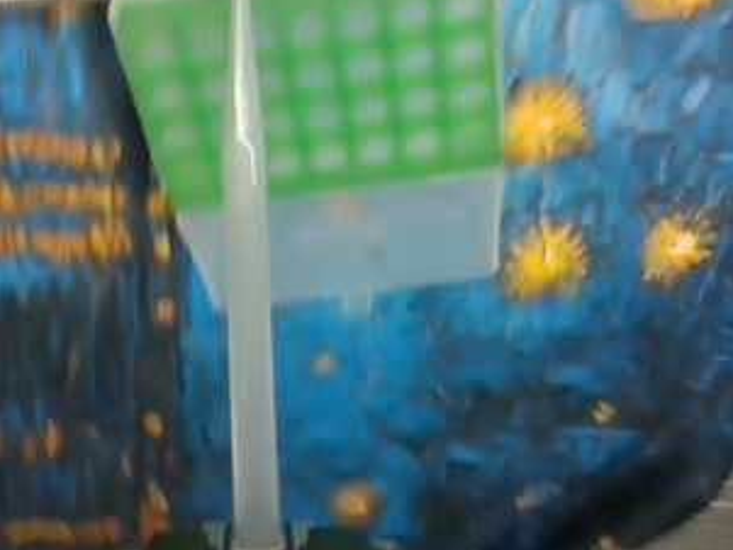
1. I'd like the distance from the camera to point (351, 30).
35.3 centimetres
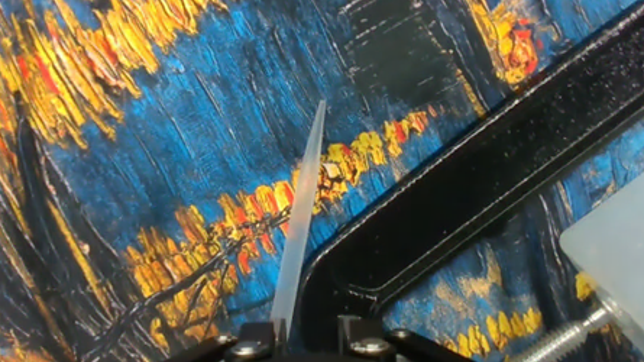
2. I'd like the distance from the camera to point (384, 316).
35.0 centimetres
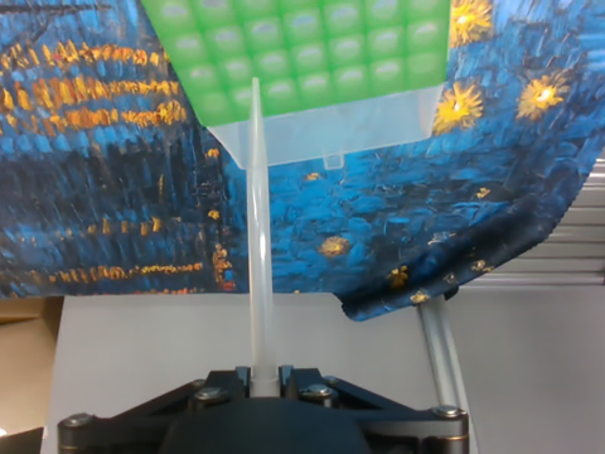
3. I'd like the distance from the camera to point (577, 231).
69.9 centimetres
